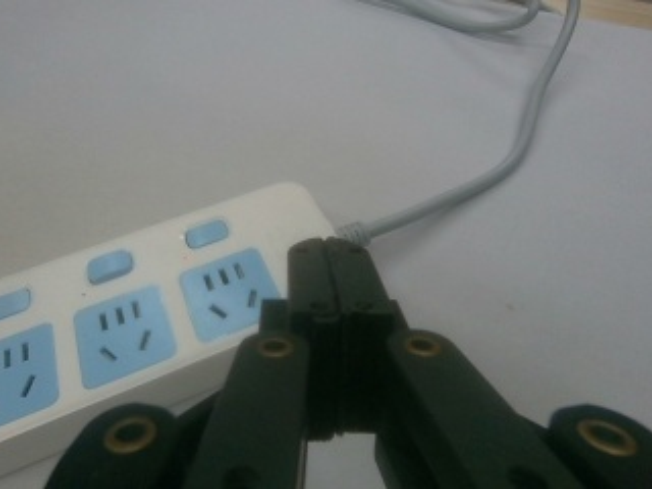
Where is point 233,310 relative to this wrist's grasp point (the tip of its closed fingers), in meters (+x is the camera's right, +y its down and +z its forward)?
(-0.033, 0.019, 0.052)

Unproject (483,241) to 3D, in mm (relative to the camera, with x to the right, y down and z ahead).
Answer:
(77, -2, 225)

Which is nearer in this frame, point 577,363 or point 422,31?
point 577,363

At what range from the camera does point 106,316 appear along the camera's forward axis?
0.162 m

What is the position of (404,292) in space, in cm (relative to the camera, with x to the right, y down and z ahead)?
(3.5, 2.2, 20.6)

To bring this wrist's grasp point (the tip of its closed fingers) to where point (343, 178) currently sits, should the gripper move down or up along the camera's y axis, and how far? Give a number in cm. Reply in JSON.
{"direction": "up", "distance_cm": 4.4}

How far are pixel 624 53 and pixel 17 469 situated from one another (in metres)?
0.424

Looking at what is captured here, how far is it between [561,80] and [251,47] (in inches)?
8.60

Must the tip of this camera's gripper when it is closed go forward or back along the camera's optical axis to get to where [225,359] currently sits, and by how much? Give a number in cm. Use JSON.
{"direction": "forward", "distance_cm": 4.8}

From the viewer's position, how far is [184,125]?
0.279m

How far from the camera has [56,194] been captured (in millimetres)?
241

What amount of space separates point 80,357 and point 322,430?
0.368ft

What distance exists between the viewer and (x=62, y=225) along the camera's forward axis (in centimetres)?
22.7

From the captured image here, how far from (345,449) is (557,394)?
0.282 feet

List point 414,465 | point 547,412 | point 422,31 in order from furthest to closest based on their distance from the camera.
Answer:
1. point 422,31
2. point 547,412
3. point 414,465

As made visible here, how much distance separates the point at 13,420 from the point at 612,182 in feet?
0.969

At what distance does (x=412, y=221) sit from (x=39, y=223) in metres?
0.198

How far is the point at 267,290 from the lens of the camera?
0.171 metres

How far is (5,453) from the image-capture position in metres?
0.140

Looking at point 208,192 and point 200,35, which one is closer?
point 208,192

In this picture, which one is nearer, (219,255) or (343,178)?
(219,255)

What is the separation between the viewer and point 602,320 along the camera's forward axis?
0.659 feet

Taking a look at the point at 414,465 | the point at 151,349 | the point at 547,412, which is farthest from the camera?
the point at 547,412

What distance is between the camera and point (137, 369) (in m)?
0.150

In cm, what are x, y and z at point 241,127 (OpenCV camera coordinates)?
(-5.4, -7.4, 27.7)

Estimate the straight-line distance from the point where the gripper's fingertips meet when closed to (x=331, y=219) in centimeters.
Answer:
12.2

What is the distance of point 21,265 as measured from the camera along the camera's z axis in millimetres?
210
